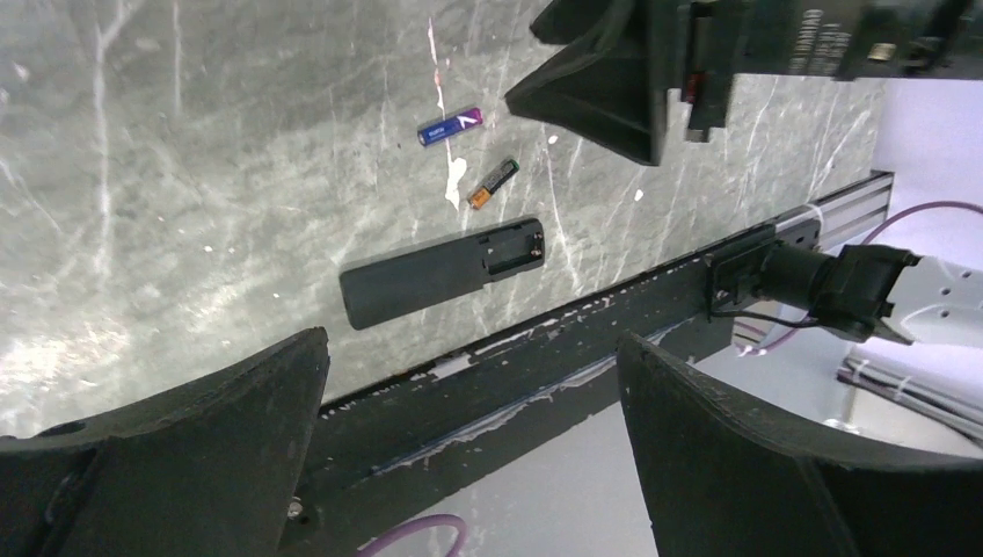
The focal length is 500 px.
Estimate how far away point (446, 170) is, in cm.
32.5
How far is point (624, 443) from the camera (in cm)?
51.8
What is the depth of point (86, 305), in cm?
24.4
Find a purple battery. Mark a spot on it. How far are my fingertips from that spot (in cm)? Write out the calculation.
Where the fingertips would meet: pixel (469, 340), depth ≈ 14.9 cm
Purple battery: pixel (465, 121), depth ≈ 31.1 cm
Forward = object depth - fingertip depth = 31.1 - 14.9 = 16.2 cm
Right of the fingertips ≈ -0.9 cm
Down from the fingertips ≈ -11.7 cm
Total distance = sqrt(forward^2 + right^2 + down^2) = sqrt(16.2^2 + (-0.9)^2 + (-11.7)^2) = 20.0 cm
